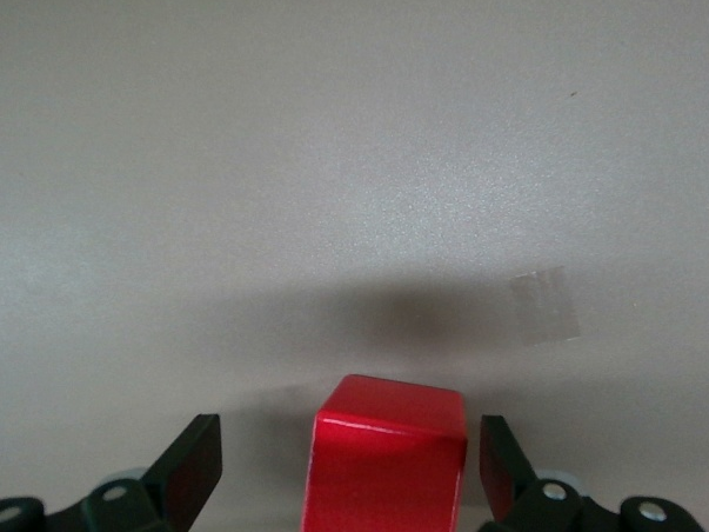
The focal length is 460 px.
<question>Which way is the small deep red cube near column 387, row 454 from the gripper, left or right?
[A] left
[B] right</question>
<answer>[B]</answer>
